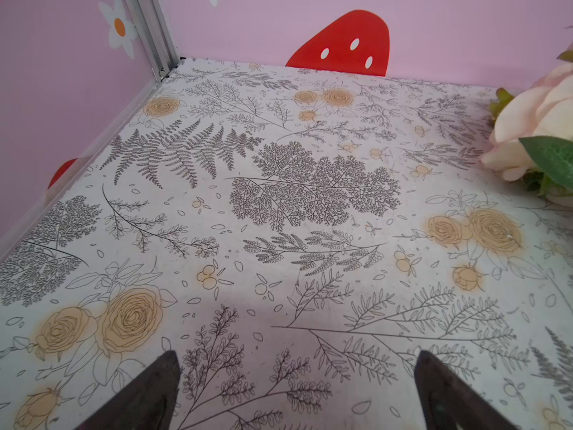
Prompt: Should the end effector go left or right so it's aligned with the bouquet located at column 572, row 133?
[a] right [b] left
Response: a

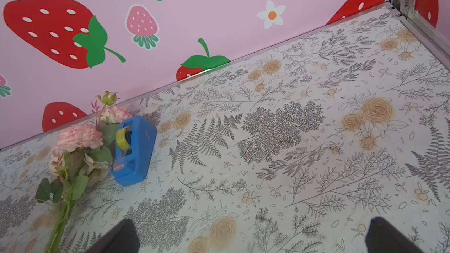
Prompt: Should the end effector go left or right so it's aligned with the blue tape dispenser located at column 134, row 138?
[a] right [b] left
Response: b

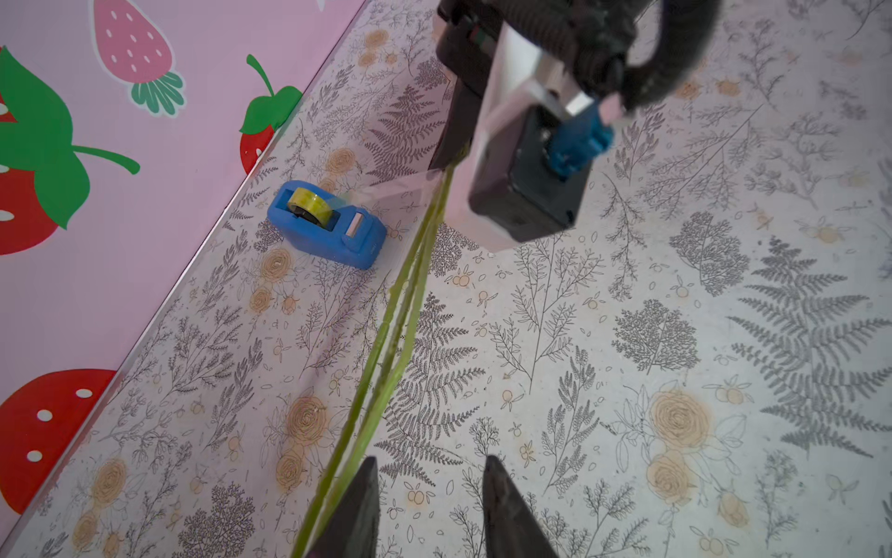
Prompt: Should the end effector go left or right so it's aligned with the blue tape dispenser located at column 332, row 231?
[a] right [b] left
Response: b

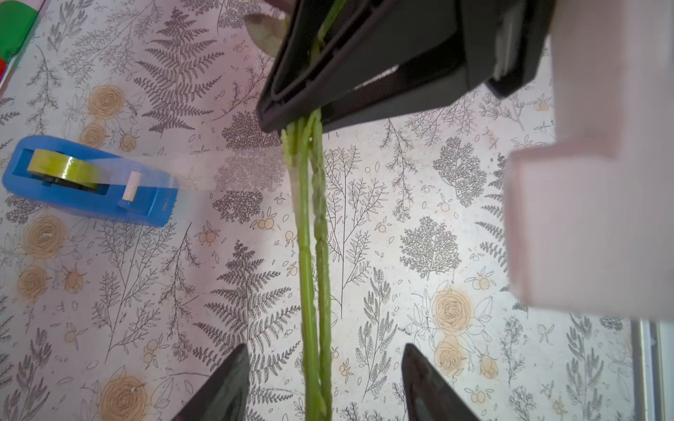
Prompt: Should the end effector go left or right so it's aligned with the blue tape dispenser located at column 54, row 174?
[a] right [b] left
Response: b

